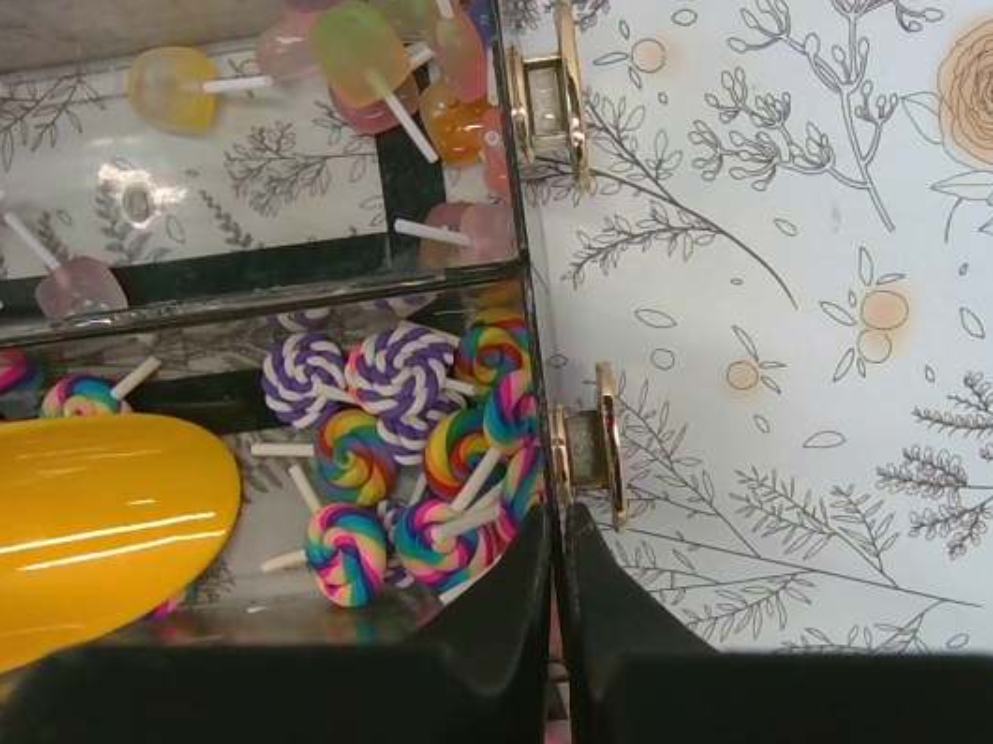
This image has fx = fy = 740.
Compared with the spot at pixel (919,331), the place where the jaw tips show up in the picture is lower.
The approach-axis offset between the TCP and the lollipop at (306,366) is 5.3 cm.
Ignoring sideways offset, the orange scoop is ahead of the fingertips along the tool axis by 1.2 cm.
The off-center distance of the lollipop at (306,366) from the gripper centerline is 6.6 cm left.
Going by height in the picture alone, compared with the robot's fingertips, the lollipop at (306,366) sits higher.
